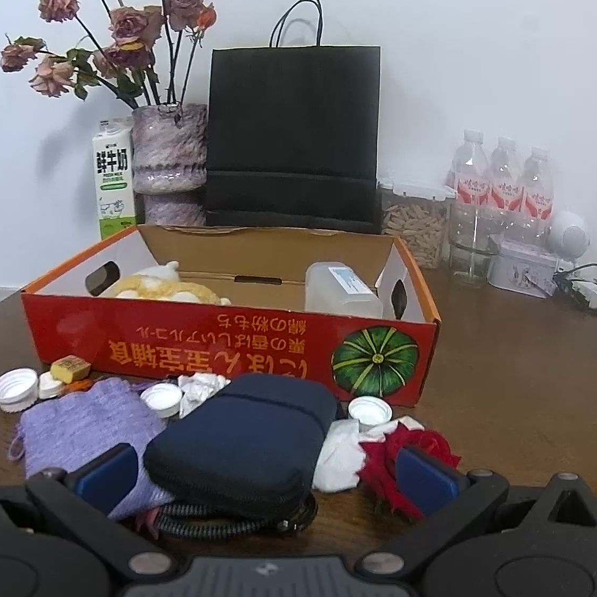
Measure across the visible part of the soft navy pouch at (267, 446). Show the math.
Actual span ≈ 6.8 cm
Edge pixels: (178, 421), (317, 460)
Span in the image = sqrt((317 - 178)^2 + (460 - 421)^2) = 144 px
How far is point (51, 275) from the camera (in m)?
0.326
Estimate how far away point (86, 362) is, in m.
0.311
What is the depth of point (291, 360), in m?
0.276
